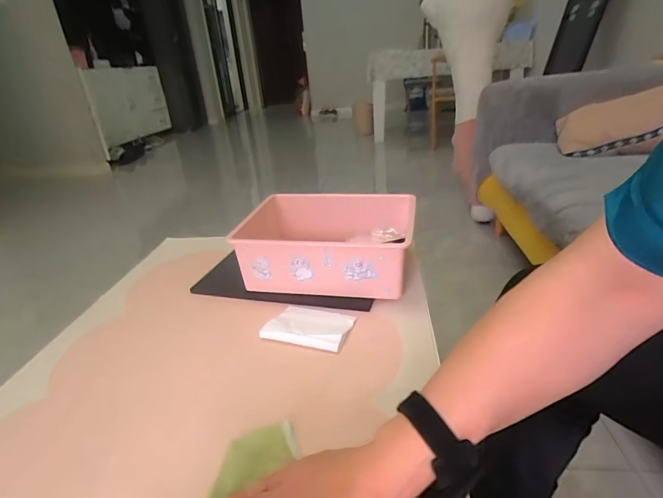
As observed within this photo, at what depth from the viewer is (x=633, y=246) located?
0.25 meters

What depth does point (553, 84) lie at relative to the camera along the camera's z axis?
56.77 inches

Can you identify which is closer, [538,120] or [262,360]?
[262,360]

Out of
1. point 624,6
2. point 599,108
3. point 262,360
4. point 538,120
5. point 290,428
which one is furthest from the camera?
point 624,6

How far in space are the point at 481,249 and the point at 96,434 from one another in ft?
4.69

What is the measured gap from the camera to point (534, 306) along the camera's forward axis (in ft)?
0.93

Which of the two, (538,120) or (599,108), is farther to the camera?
(538,120)

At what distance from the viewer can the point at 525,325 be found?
0.927 ft

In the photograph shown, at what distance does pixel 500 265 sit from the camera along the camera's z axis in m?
1.49

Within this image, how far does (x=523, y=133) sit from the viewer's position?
4.717 feet

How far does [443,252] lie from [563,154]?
0.50m

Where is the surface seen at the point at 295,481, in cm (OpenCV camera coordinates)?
(-3.0, 19.6, 33.3)

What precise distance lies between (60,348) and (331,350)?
42.2 centimetres

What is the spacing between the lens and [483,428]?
28.9 centimetres

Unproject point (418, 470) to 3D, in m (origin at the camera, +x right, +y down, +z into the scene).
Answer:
(0.064, 0.162, 0.288)

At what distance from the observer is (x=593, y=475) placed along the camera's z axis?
2.342 ft

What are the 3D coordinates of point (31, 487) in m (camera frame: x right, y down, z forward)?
(-0.303, 0.241, 0.403)

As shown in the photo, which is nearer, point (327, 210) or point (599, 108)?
point (327, 210)

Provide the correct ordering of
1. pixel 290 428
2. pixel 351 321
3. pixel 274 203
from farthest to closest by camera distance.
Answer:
pixel 274 203 → pixel 351 321 → pixel 290 428

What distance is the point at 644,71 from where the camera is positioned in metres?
1.39

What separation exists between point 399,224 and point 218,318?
0.40 m

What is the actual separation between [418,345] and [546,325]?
28.0 cm

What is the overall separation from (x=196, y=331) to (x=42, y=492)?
0.27m
